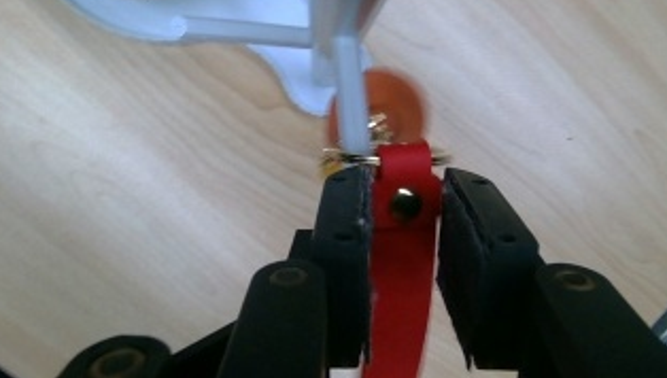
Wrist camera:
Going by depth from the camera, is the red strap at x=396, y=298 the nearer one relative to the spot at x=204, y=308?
Yes
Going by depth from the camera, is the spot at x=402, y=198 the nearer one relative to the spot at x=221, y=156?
Yes
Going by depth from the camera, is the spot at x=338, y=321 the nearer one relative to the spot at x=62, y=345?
Yes
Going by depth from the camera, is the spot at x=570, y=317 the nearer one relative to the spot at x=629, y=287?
Yes
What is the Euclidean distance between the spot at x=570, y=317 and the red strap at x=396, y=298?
About 5.4 cm
